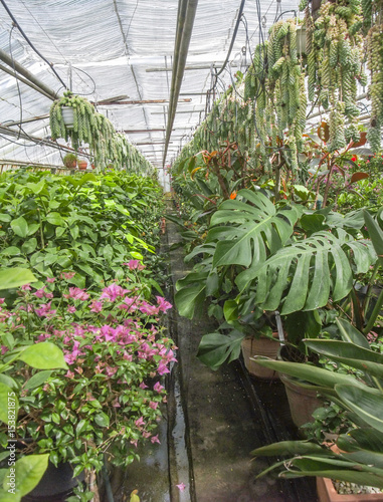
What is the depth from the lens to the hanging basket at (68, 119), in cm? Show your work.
Opposite edges: (67, 106), (68, 129)
True size across the line of sight ≈ 23.6 cm
Apparent size = √((68 − 67)² + (129 − 106)²) = 23 px
Focal length ≈ 350 px
Depth = focal length × true size ÷ apparent size = 350 × 23.6 ÷ 23 = 359.1 cm
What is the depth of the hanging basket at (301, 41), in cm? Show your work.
Opposite edges: (301, 26), (301, 56)
True size across the line of sight ≈ 14.2 cm
Apparent size = 56 − 26 = 30 px
Depth = focal length × true size ÷ apparent size = 350 × 14.2 ÷ 30 = 165.7 cm
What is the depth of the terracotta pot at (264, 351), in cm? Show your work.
Opposite edges: (260, 337), (260, 378)
True size across the line of sight ≈ 23.8 cm
Apparent size = 378 − 337 = 41 px
Depth = focal length × true size ÷ apparent size = 350 × 23.8 ÷ 41 = 203.2 cm
